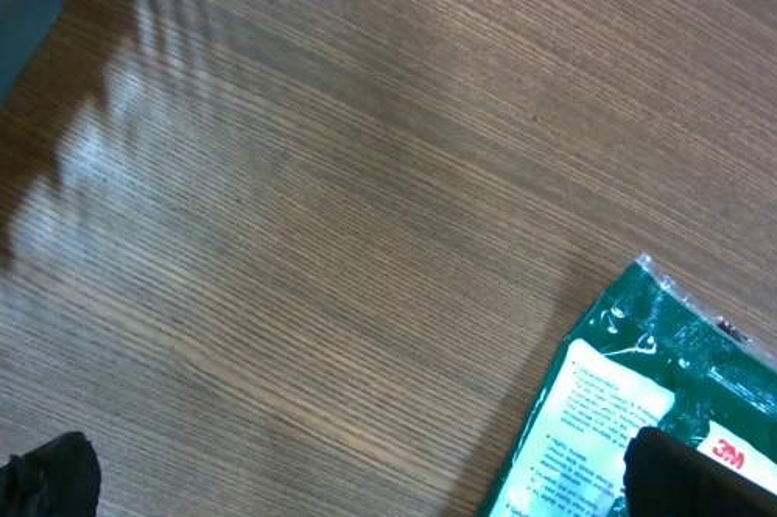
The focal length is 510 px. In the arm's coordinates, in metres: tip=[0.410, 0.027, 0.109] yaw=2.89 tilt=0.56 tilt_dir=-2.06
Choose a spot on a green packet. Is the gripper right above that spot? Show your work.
Green packet: at (657, 366)
Spot straight below the gripper: (318, 384)
Gap right in the image ≈ 0.153 m
Gap up in the image ≈ 0.007 m
Image right, in the arm's axes = (cos(yaw), sin(yaw)) = (cos(2.89), sin(2.89)) = (-0.969, 0.249)
Image up, in the arm's axes = (-sin(yaw), cos(yaw)) = (-0.249, -0.969)
Move = gap right * image right + gap up * image up = 0.153 * (-0.969, 0.249) + 0.007 * (-0.249, -0.969) = (-0.150, 0.031) m
Goal = tip + move = (0.410, 0.027) + (-0.150, 0.031) = (0.260, 0.058) m
Distance to move = sqrt((-0.150)^2 + 0.031^2) = 0.153 m
Lined up (within 0.02 m)? 0.153 >= 0.02, so no
